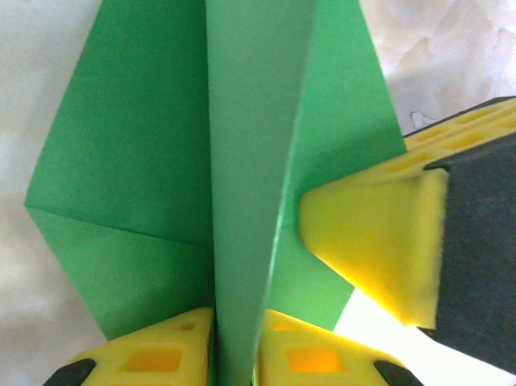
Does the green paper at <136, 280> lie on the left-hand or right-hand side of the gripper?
That's left.

